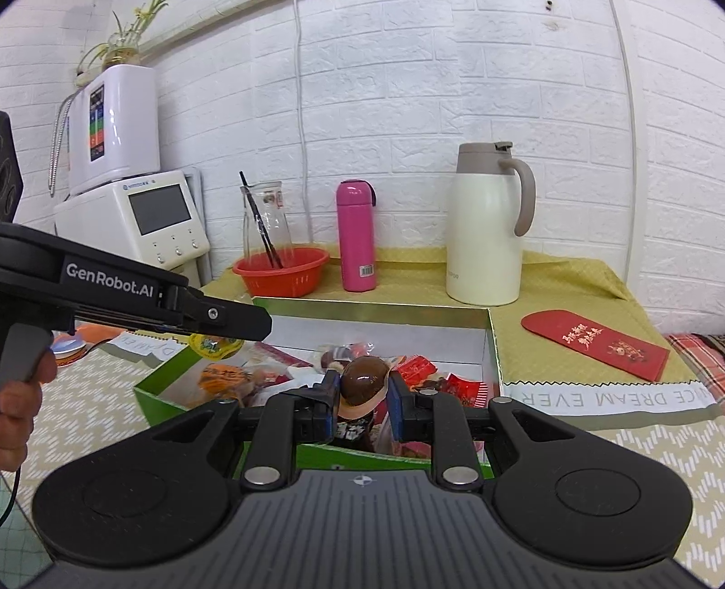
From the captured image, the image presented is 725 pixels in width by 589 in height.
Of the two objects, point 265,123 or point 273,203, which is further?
point 265,123

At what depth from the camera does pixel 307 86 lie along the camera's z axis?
23.40 inches

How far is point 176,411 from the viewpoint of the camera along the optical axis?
0.207 meters

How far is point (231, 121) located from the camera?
2.178 feet

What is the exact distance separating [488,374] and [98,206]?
0.796m

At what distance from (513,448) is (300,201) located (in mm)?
688

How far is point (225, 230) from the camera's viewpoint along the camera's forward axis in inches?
30.21

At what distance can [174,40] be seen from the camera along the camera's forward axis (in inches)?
23.32

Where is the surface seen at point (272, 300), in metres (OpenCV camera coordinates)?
(-0.112, 0.007, 0.400)

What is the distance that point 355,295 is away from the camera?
60.4 cm

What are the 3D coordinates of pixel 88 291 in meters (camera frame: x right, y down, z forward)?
(-0.082, -0.001, 0.076)

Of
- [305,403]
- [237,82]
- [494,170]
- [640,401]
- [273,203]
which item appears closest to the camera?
[305,403]

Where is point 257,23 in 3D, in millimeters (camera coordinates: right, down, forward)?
(-245, -622, 559)

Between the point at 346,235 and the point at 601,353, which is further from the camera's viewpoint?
the point at 346,235

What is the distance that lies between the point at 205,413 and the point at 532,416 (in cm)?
8.7

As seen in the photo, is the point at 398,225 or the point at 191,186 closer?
the point at 398,225

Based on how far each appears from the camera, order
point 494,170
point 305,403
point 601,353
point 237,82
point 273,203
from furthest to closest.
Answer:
1. point 237,82
2. point 273,203
3. point 494,170
4. point 601,353
5. point 305,403

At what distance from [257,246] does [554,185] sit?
22.32 inches

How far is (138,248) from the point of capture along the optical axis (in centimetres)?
57.2

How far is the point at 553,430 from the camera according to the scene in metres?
0.070

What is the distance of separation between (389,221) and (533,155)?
1.010 feet

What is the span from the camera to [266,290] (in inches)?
22.55

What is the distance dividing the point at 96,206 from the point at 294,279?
508 millimetres
